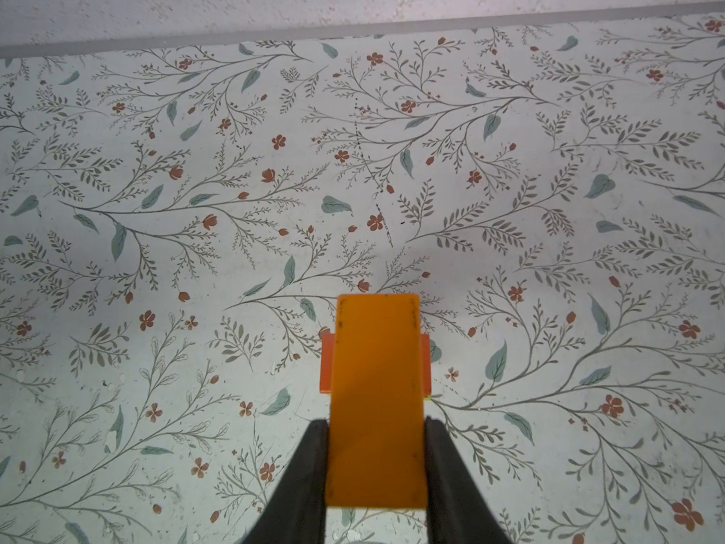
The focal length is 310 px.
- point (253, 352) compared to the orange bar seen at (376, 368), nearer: The orange bar seen at (376, 368)
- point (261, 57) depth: 372 millimeters
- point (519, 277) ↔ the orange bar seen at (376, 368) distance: 222 millimeters
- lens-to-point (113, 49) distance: 407 millimeters
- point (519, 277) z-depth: 267 millimeters
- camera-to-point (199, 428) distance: 270 millimeters
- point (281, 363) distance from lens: 275 millimeters
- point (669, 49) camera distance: 306 millimeters
